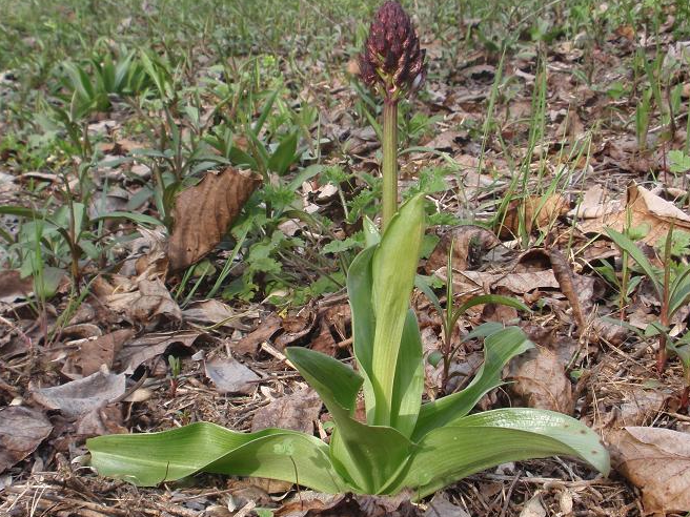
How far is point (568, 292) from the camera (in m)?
0.67
